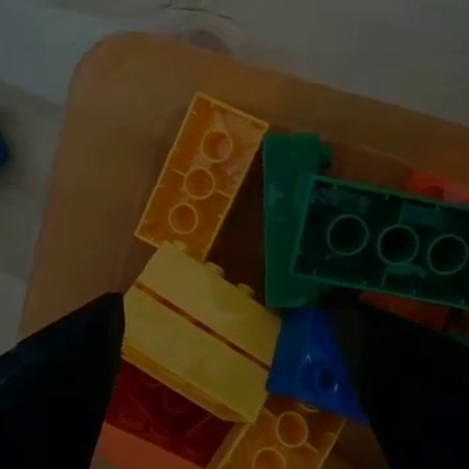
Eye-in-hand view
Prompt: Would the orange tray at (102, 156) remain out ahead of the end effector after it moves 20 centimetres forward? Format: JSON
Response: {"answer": false}

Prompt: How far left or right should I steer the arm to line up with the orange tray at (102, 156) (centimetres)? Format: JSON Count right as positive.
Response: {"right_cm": -5.5}

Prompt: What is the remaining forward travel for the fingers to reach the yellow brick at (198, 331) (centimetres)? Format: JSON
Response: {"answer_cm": 3.9}

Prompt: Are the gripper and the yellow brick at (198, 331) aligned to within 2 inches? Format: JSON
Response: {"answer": true}

